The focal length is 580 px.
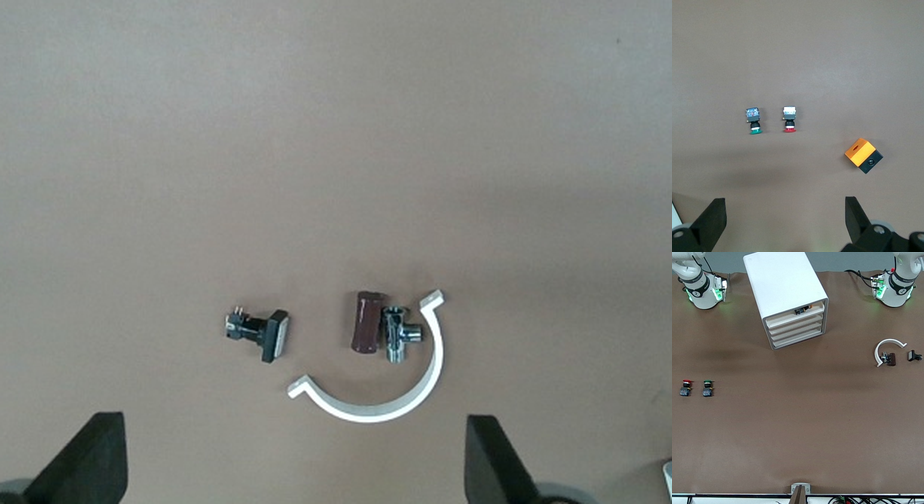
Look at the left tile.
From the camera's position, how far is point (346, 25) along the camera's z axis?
563 millimetres

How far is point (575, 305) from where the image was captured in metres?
0.62

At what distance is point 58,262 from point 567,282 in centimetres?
55.4

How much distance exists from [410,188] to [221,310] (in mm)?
247

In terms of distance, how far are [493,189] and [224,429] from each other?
40.4 cm

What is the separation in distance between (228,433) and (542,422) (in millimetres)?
359

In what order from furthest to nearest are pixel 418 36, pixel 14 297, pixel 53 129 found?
pixel 14 297 > pixel 53 129 > pixel 418 36

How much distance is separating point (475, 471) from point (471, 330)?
0.50 meters

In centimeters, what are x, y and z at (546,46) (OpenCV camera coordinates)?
(20.7, -20.2, 55.9)

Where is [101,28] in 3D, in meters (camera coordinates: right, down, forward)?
(-0.239, -0.227, 0.573)

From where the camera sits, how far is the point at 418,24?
55.9 centimetres

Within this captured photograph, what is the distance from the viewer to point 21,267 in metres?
0.64

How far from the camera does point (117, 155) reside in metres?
0.60

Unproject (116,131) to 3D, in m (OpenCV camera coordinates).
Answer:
(-0.231, -0.127, 0.598)

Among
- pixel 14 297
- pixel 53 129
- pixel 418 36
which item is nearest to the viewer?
pixel 418 36

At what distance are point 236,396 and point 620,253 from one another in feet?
1.47

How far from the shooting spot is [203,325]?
64.5 cm

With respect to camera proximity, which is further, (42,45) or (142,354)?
(142,354)

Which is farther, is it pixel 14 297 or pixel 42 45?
pixel 14 297

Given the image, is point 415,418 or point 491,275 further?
point 415,418

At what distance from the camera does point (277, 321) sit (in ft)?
2.02

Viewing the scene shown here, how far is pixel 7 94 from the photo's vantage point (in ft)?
1.95

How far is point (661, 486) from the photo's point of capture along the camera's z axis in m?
0.67
